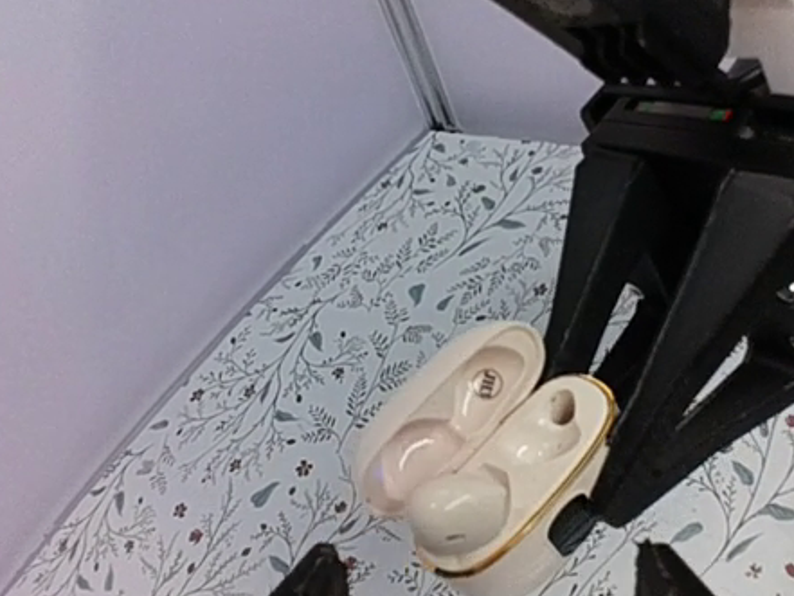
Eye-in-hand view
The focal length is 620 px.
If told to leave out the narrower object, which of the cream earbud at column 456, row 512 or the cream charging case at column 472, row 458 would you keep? the cream charging case
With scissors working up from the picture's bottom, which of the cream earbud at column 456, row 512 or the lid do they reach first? the cream earbud
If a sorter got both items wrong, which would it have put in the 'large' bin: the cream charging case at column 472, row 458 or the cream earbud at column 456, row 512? the cream earbud
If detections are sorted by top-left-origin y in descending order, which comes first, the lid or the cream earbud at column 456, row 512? the cream earbud
